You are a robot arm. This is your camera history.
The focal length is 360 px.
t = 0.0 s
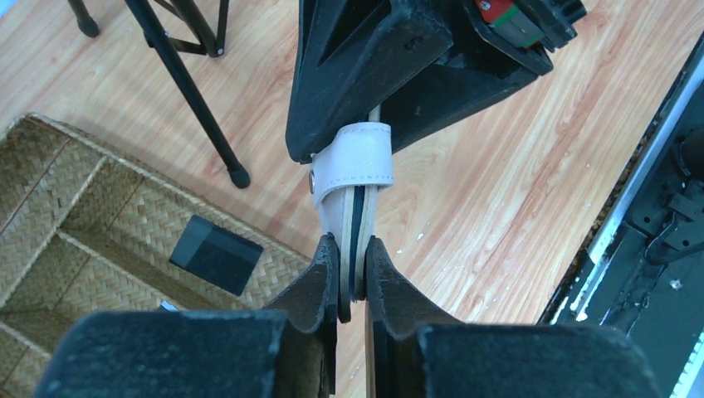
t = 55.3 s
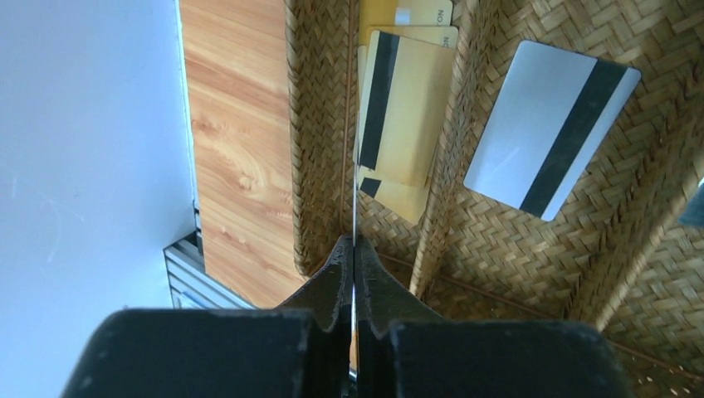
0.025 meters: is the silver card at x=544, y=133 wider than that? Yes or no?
Yes.

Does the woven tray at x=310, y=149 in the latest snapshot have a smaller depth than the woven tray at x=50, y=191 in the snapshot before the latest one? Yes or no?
Yes.

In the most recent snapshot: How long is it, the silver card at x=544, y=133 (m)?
0.085 meters.

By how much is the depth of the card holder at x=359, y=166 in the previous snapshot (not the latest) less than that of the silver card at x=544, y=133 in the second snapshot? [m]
0.065 meters.

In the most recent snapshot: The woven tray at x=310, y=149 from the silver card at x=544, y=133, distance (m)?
0.129 meters.

